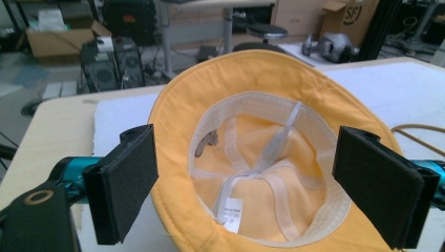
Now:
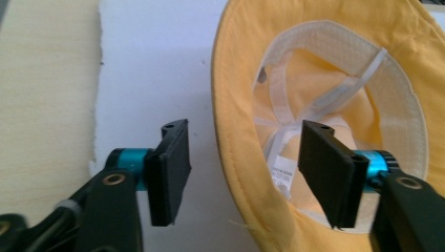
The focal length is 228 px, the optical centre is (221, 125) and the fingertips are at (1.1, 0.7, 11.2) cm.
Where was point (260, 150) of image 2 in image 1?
[191, 186]
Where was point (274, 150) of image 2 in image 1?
[224, 194]
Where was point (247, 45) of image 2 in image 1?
[178, 119]
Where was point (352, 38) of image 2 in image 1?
[274, 99]
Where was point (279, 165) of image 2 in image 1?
[229, 205]
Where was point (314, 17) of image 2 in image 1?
[237, 91]
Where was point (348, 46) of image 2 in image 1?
[274, 105]
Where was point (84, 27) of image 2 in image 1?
[83, 131]
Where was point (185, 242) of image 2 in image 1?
out of view
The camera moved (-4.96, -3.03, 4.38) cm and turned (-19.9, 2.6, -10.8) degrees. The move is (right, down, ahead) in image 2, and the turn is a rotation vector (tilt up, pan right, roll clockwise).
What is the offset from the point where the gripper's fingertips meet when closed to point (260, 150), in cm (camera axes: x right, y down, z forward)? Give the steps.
Match in image 1: (191, 186)
Lens distortion: small
Corrected for the turn = (191, 186) rotated by (19.9, -2.6, 10.8) degrees = (178, 98)
Disparity in x = 178 − 260 = -82 px
Pixels from centre = 178 − 221 = -43 px
Depth = (focal length × move right − pixels from centre × move ahead) ÷ disparity = (228 × (-4.96) − (-43) × 4.38) ÷ (-82) = (-1130.88 − (-188.34)) ÷ (-82) = -942.54 ÷ (-82) = 11.5 cm
Right of the camera = (x − centre x) × depth ÷ focal length = (260 − 221) × 11.5 ÷ 228 = 2.0 cm
Down from the camera = (y − centre y) × depth ÷ focal length = (150 − 125) × 11.5 ÷ 228 = 1.3 cm
Offset = (right, down, depth) − fingertips = (2.0, 1.3, 11.5) − (1.1, 0.7, 11.2) = (0.9, 0.6, 0.3) cm
Would the fingertips close on that exact spot? yes
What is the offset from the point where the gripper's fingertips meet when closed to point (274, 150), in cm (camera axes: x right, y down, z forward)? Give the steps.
Match in image 1: (224, 194)
Lens distortion: small
Corrected for the turn = (224, 194) rotated by (19.9, -2.6, 10.8) degrees = (209, 112)
Disparity in x = 209 − 274 = -65 px
Pixels from centre = 209 − 221 = -12 px
Depth = (focal length × move right − pixels from centre × move ahead) ÷ disparity = (228 × (-4.96) − (-12) × 4.38) ÷ (-65) = (-1130.88 − (-52.56)) ÷ (-65) = -1078.32 ÷ (-65) = 16.6 cm
Right of the camera = (x − centre x) × depth ÷ focal length = (274 − 221) × 16.6 ÷ 228 = 3.9 cm
Down from the camera = (y − centre y) × depth ÷ focal length = (150 − 125) × 16.6 ÷ 228 = 1.8 cm
Offset = (right, down, depth) − fingertips = (3.9, 1.8, 16.6) − (1.1, 0.7, 11.2) = (2.8, 1.1, 5.4) cm
Would the fingertips close on that exact spot? no
